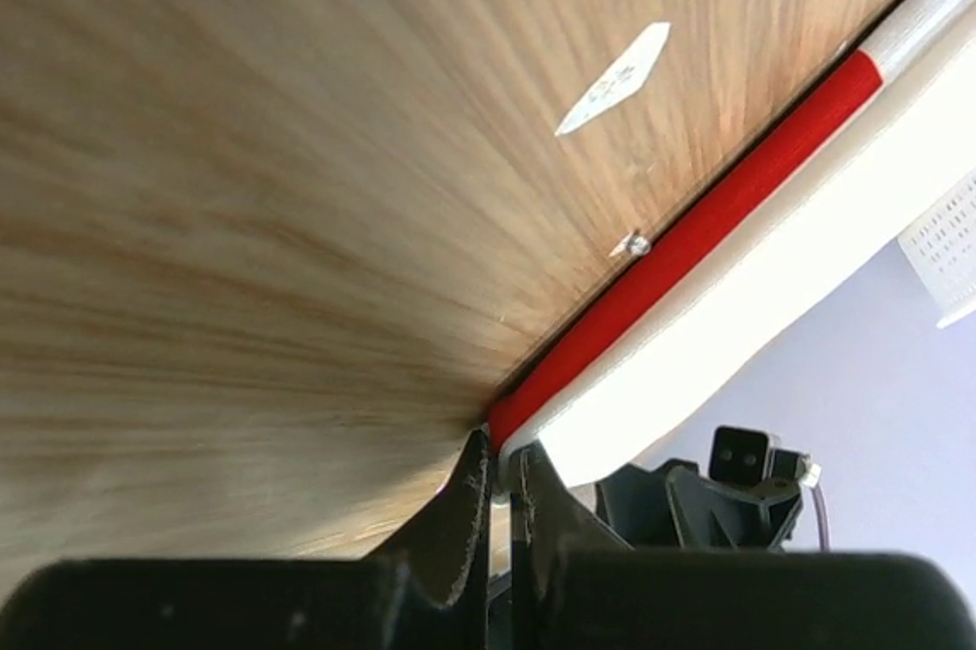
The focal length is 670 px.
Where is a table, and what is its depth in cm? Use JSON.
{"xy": [229, 208], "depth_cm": 4.9}
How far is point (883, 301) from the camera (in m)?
0.775
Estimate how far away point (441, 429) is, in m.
0.127
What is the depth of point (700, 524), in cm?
34.8
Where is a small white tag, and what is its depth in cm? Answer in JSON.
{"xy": [613, 81], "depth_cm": 7.4}
